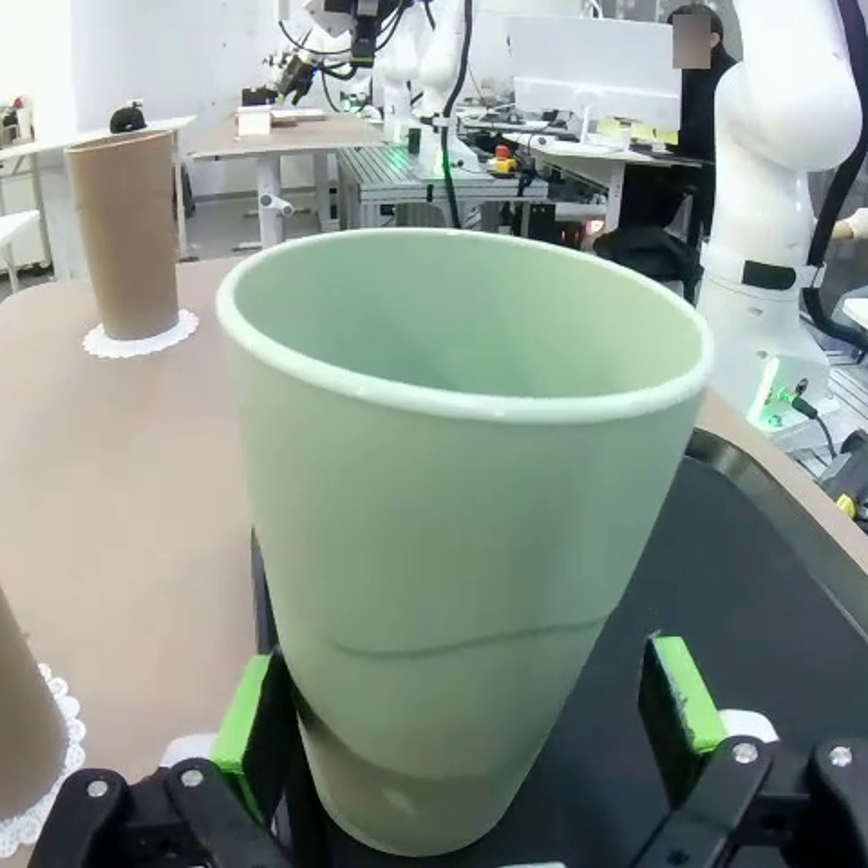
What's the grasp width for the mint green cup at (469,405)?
6.9cm
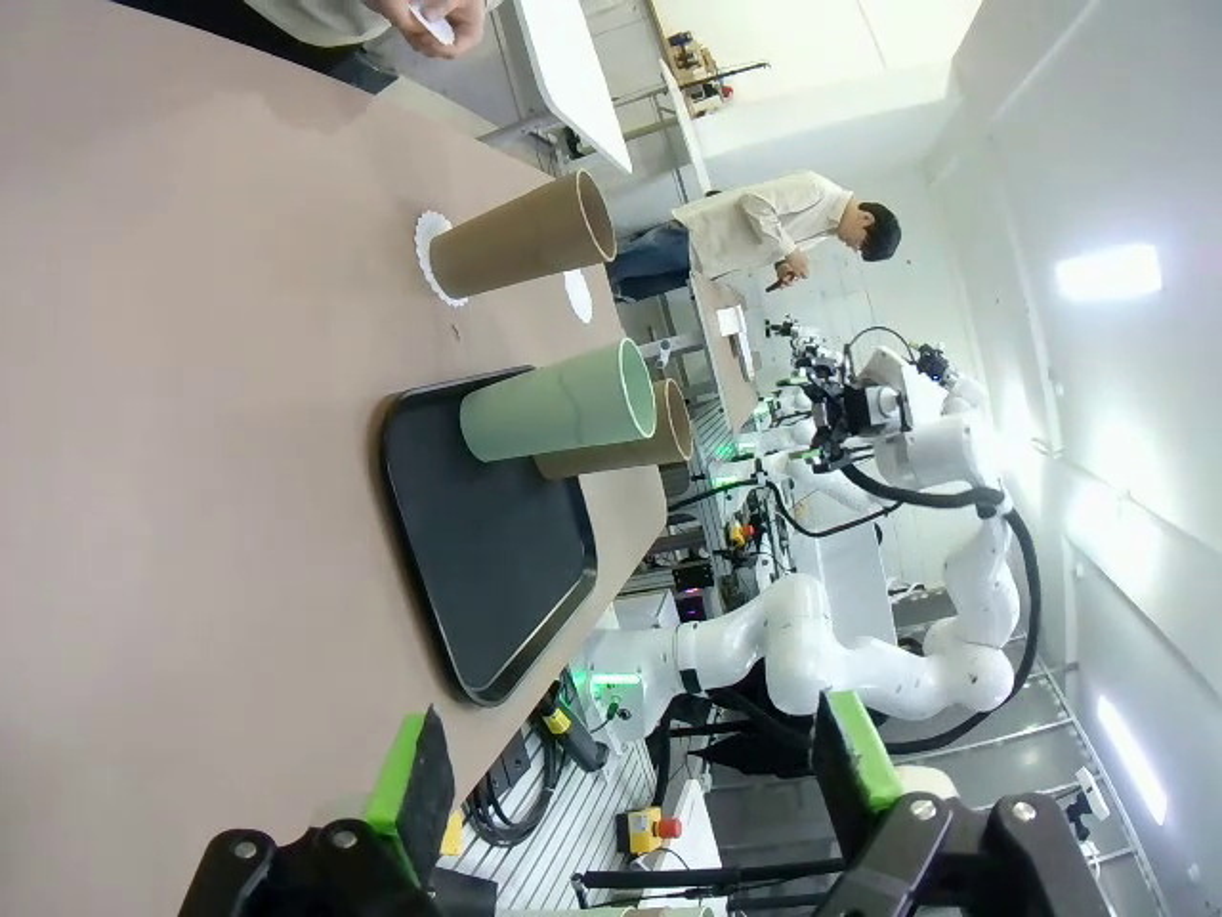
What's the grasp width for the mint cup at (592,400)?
7.0cm
